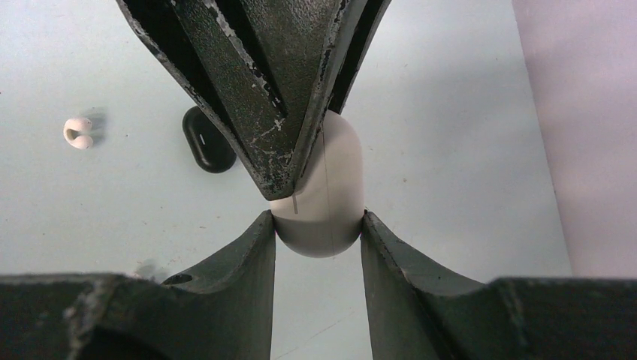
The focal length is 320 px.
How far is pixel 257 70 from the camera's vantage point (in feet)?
0.308

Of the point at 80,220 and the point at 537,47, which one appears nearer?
the point at 80,220

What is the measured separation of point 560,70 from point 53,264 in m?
0.623

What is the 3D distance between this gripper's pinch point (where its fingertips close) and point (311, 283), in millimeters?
216

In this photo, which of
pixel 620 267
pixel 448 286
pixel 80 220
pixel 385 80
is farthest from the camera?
pixel 620 267

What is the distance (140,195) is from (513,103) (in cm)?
48.9

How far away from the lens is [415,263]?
0.087 metres

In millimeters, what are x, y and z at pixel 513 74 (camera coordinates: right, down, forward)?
(279, -155, 464)

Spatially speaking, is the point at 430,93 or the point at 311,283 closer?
the point at 311,283

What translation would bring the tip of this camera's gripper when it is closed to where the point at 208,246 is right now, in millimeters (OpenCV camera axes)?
(-109, 46, 165)

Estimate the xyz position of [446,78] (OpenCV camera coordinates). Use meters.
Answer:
(0.165, -0.136, 0.424)

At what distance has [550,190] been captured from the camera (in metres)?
0.472

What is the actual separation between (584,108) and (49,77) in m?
0.604

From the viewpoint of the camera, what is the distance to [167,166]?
30.8cm

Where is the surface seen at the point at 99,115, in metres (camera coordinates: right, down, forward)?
(-0.203, -0.060, 0.293)

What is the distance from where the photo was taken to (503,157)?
44.6 cm

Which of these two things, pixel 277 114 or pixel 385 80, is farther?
pixel 385 80

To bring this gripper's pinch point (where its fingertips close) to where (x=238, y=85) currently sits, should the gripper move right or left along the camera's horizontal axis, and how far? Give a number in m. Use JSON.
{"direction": "left", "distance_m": 0.025}

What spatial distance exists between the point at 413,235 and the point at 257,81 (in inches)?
13.18

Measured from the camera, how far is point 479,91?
0.441 meters

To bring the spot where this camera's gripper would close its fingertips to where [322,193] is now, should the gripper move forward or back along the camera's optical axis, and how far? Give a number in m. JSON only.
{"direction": "back", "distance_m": 0.025}

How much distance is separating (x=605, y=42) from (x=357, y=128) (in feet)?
1.050

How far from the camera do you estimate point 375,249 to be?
101 millimetres

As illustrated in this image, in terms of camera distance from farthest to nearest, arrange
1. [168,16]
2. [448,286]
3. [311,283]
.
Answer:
[311,283], [168,16], [448,286]

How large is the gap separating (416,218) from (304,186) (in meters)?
0.299

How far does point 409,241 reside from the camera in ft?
1.272

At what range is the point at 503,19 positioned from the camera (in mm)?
467
